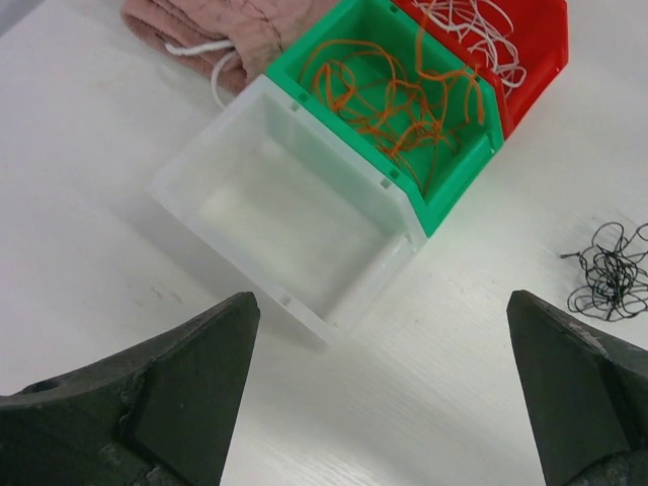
If only the right half of the picture were kept, would the part of the red tray near x=537, y=41 be cropped out?
a. no
b. yes
Answer:
a
If this image were projected onto a see-through screen, is the red tray near x=537, y=41 on the left or right for viewers on the projector's side?
a. left
b. right
Answer:
b
